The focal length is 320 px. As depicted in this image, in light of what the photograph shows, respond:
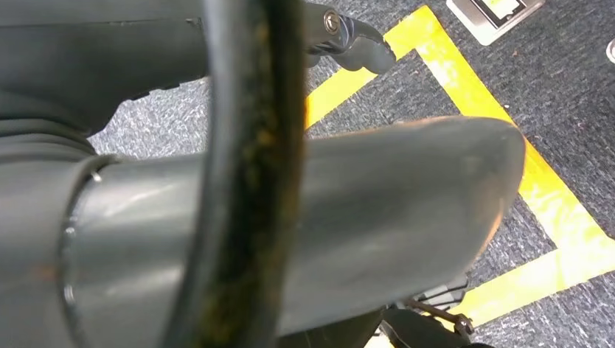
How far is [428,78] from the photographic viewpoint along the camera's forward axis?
58.5 cm

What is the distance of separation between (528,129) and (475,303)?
12.06 inches

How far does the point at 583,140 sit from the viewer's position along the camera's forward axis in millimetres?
502

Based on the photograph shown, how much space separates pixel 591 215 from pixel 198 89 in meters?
0.842

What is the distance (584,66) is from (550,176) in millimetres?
187

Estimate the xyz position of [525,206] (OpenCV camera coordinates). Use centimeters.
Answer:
(36.2, 5.5, 52.3)

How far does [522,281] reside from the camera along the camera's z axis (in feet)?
1.697

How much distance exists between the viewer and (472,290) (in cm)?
53.9

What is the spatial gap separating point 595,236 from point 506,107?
0.796ft

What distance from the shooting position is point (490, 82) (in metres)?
0.548

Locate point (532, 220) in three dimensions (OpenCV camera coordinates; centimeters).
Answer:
(37.1, 7.7, 51.9)

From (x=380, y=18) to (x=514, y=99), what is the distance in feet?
0.942

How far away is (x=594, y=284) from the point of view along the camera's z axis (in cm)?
49.0

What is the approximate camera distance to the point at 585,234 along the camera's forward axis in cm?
49.4

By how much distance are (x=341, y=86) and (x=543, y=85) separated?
0.346m

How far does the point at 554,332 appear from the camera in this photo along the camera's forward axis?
0.501 metres

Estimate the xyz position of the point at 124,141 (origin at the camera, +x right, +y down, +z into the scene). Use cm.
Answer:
(-50.9, -9.0, 88.2)

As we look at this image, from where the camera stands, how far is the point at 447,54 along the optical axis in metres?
0.575
